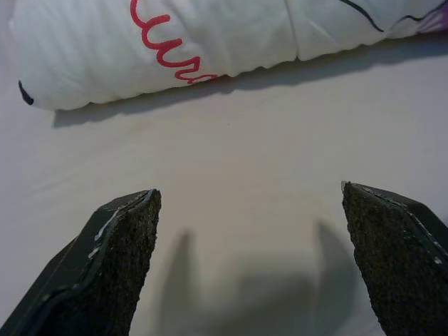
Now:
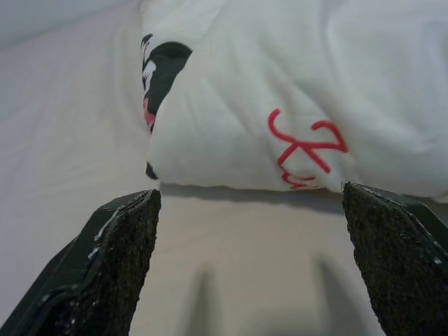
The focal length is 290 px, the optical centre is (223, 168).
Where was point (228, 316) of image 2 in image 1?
hidden
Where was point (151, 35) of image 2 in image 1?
out of view
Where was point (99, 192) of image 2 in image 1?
out of view
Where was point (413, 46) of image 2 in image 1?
out of view
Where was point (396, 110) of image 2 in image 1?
out of view
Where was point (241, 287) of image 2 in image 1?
hidden
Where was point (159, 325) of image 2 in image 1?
[48, 252]
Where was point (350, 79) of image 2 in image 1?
out of view
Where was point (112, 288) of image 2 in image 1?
on the gripper
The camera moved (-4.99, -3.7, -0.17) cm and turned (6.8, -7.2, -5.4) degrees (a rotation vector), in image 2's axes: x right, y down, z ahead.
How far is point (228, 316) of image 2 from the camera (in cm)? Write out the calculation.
In image 1: hidden, so can't triangulate
Depth by eye ≈ 17.6 cm
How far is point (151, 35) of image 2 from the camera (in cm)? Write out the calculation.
In image 1: out of view, so can't triangulate
Depth by eye ≈ 37.2 cm
